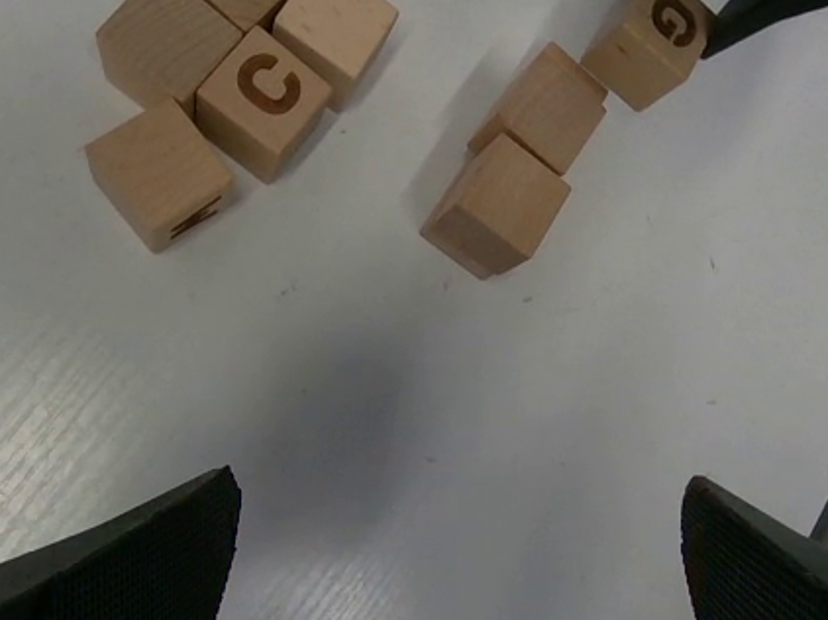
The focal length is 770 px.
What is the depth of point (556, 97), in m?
0.253
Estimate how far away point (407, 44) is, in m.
0.281
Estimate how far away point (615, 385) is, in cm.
30.6
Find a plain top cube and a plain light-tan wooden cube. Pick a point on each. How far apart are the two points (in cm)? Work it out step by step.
Plain top cube: at (552, 108), depth ~ 25.2 cm
Plain light-tan wooden cube: at (334, 20), depth ~ 24.2 cm
Gap across the image ~ 7.4 cm
Depth gap = 25.2 - 24.2 = 1.0 cm
Straight-line distance = sqrt(gap across the image**2 + depth gap**2) = sqrt(7.4**2 + 1.0**2) = 7.5 cm
